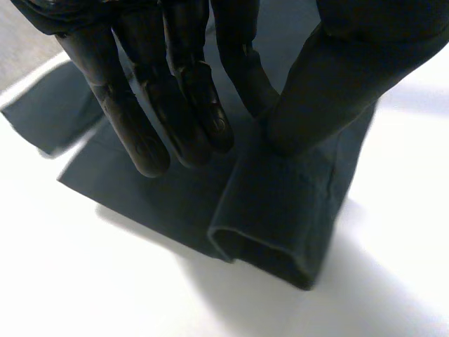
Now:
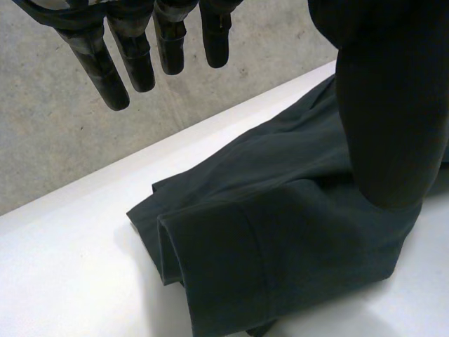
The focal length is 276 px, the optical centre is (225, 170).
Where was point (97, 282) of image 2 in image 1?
[28, 166]
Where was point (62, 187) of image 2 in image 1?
out of view
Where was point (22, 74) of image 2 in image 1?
out of view
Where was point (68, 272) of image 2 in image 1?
[2, 166]
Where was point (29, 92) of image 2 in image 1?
out of view
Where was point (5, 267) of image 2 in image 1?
out of view
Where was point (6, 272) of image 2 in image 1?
out of view
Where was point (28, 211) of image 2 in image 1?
out of view
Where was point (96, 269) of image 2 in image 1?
[25, 158]
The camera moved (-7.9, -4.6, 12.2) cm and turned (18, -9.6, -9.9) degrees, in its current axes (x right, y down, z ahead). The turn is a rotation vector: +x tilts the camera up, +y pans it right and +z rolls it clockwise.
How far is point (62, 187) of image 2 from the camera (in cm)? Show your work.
Same point in image 1: out of view, so can't triangulate
Estimated depth ≈ 60.2 cm
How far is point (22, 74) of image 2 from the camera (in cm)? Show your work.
Same point in image 1: out of view, so can't triangulate
Estimated depth ≈ 54.1 cm
